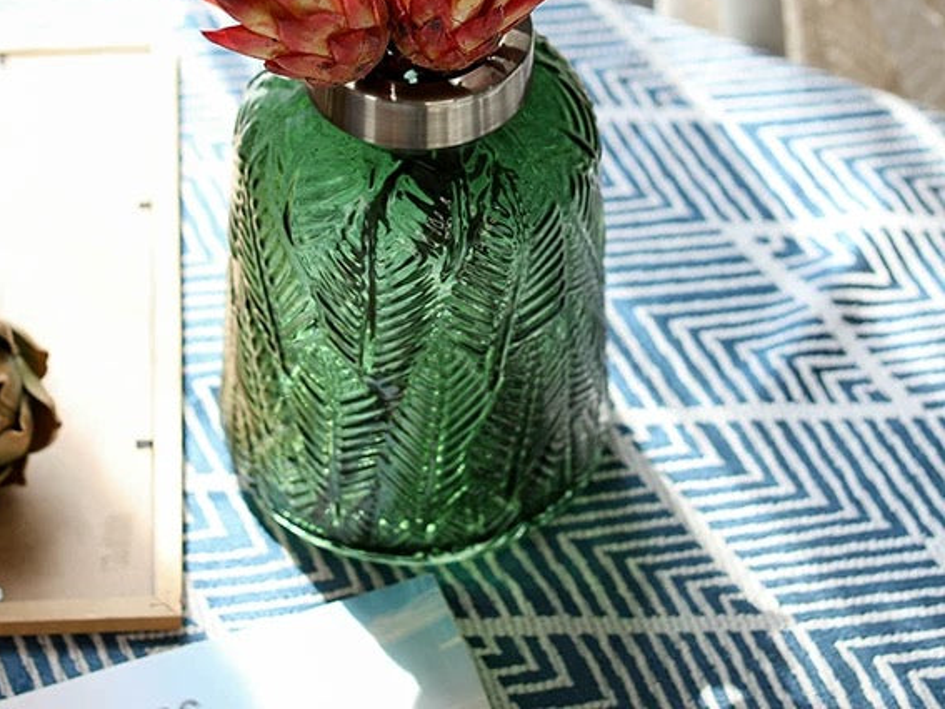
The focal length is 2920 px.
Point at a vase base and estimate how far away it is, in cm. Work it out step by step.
Position in the image: (425, 549)
Edges: (279, 539), (585, 486)
Apparent span = √((585 - 279)² + (539 - 486)²) = 311 px
Physical span ≈ 12.2 cm
Depth = focal length × physical span / apparent span = 2920 × 12.2 / 311 = 114.5 cm
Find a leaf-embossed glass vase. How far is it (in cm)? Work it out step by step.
Position in the image: (417, 304)
Edges: (387, 559), (442, 79)
Apparent span = √((442 - 387)² + (559 - 79)²) = 483 px
Physical span ≈ 17.8 cm
Depth = focal length × physical span / apparent span = 2920 × 17.8 / 483 = 107.6 cm
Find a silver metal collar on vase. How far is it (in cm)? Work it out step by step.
Position in the image: (434, 100)
Edges: (335, 124), (532, 72)
Apparent span = √((532 - 335)² + (124 - 72)²) = 204 px
Physical span ≈ 7.1 cm
Depth = focal length × physical span / apparent span = 2920 × 7.1 / 204 = 101.6 cm
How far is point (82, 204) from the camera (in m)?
1.276
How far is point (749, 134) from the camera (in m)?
1.324
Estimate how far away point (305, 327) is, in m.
1.080
